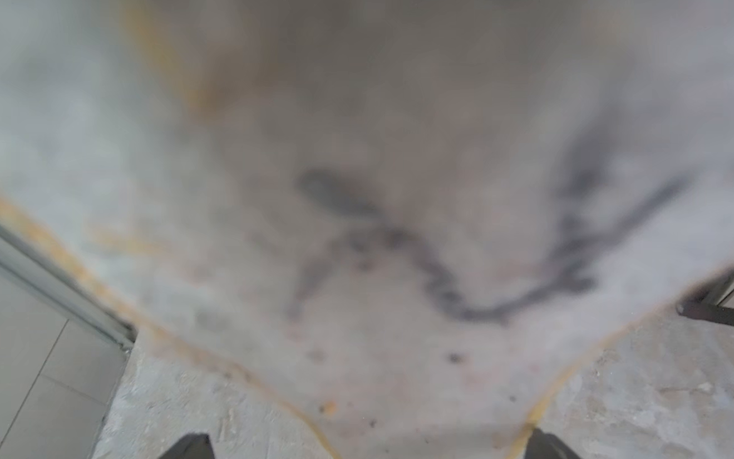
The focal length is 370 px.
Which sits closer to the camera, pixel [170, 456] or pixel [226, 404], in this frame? pixel [170, 456]
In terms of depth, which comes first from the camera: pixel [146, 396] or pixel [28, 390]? pixel [28, 390]
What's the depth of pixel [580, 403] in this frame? about 26 centimeters
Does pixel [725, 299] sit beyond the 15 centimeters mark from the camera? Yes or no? yes
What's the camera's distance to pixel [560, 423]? about 26 centimeters
